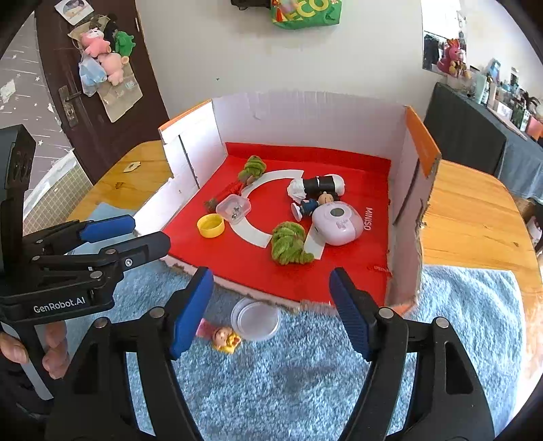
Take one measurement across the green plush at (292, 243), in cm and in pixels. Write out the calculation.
Actual size: about 3.7 cm
Edges: (291, 222), (293, 262)
Size in the image = sqrt((293 - 291)^2 + (262 - 222)^2) = 40 px
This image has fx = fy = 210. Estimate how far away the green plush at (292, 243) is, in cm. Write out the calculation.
Depth = focal length * actual size / size in the image = 210 * 3.7 / 40 = 19.4 cm
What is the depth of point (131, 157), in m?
0.482
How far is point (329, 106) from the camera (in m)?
0.230
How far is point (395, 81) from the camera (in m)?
0.936
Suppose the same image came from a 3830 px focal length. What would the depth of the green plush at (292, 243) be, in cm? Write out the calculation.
Depth = focal length * actual size / size in the image = 3830 * 3.7 / 40 = 354.3 cm
